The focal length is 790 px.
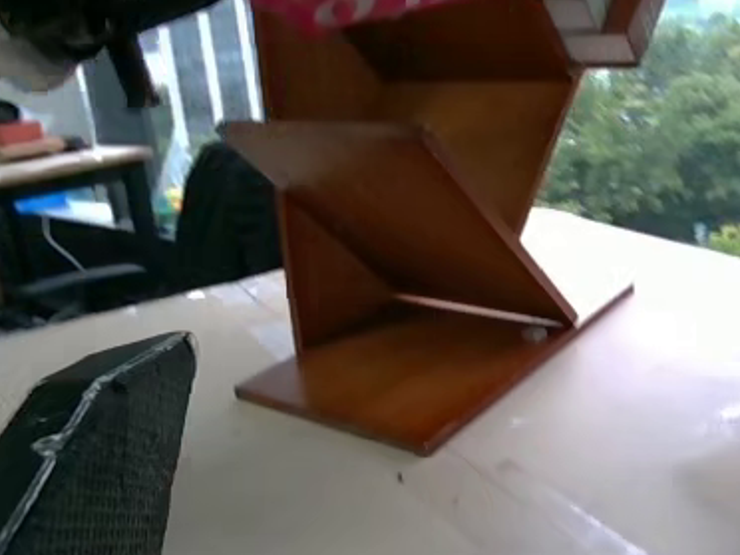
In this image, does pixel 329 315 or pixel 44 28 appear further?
pixel 329 315

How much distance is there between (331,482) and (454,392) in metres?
0.099

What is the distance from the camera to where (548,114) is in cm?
51.0

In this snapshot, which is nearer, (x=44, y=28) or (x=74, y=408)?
(x=74, y=408)

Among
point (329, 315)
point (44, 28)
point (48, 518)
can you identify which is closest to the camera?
point (48, 518)

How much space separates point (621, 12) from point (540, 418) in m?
0.229

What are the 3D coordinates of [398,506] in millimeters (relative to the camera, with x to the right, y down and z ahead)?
(14, 110, 379)

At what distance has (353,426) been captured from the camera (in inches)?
17.59

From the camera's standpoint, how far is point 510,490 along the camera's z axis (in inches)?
14.80

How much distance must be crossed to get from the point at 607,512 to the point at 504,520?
47 mm

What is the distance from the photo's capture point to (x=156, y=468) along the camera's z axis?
0.087 m

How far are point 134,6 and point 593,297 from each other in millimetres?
420

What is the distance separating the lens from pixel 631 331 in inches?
21.43

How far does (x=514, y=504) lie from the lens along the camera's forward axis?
1.198 ft

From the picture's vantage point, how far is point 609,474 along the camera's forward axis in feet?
1.238

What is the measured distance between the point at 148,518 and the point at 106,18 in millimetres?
254

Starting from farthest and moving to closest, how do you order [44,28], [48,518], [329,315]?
[329,315], [44,28], [48,518]

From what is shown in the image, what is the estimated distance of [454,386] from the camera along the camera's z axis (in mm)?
476

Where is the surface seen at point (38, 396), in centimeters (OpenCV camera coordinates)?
(-3.2, 1.2, 7.8)

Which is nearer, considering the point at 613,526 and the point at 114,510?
the point at 114,510

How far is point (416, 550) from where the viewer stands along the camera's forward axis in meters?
0.345

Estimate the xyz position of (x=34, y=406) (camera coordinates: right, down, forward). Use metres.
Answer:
(-0.032, 0.012, 0.076)
